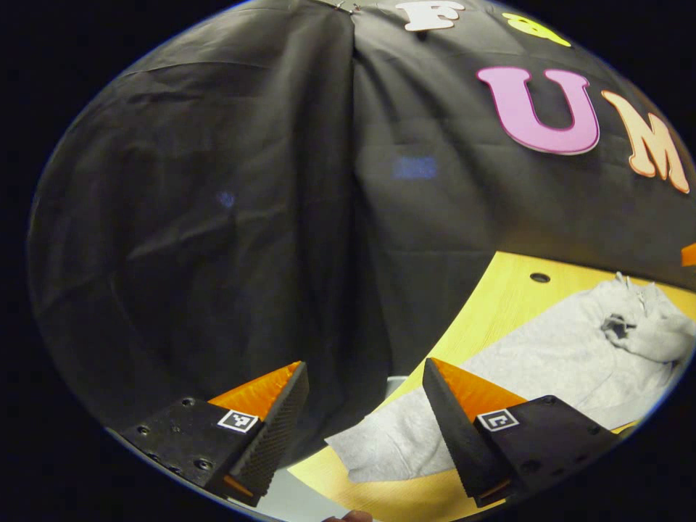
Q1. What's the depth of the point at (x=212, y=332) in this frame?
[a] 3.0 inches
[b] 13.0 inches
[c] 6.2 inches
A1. b

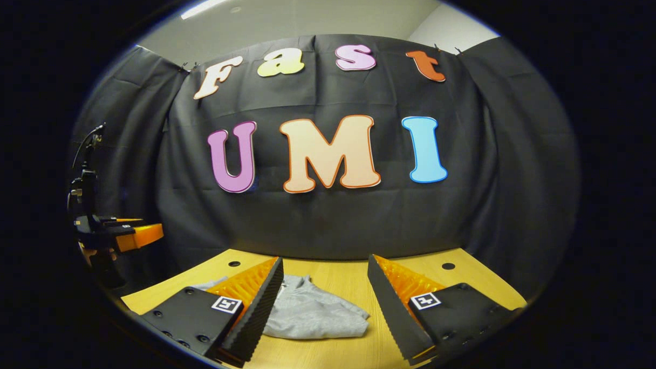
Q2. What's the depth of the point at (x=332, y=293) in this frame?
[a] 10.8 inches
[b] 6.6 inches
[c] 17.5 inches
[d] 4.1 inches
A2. c

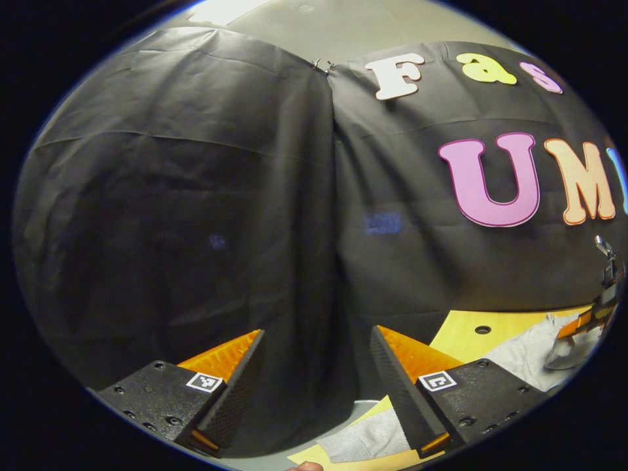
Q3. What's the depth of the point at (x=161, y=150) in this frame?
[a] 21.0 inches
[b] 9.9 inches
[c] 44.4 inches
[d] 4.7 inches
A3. b

